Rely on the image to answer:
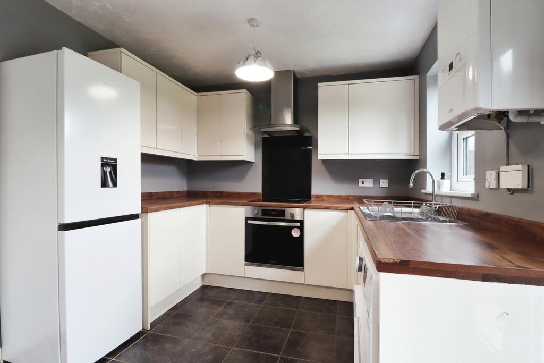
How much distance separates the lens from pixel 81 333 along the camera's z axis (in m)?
1.48

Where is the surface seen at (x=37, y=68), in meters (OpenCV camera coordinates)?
(-1.28, -0.61, 1.45)

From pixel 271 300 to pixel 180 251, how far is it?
0.96 metres

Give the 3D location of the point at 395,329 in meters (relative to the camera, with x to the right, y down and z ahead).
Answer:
(0.34, 0.41, 0.74)

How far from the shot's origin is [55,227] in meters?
1.41

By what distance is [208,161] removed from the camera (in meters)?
3.48

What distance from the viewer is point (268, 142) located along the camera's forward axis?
3270mm

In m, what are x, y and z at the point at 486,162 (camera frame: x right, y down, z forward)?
(1.09, -0.09, 1.36)

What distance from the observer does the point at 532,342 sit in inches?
26.5

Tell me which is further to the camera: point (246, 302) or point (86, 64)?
point (246, 302)

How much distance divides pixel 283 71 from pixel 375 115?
1.09m

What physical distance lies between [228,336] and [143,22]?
241cm

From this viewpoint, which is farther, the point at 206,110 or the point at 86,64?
the point at 206,110

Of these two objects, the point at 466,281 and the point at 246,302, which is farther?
the point at 246,302

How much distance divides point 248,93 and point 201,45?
0.82 metres

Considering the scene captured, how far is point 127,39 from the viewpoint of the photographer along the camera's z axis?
2281 millimetres

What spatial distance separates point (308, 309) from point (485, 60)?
214 centimetres

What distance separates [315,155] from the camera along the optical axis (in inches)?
123

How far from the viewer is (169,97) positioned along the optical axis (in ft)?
8.59

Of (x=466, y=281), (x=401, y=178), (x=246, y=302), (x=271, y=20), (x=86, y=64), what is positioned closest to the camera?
(x=466, y=281)

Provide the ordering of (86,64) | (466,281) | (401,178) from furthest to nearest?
1. (401,178)
2. (86,64)
3. (466,281)

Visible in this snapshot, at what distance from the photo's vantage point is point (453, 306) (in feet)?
2.34

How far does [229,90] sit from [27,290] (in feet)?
8.89
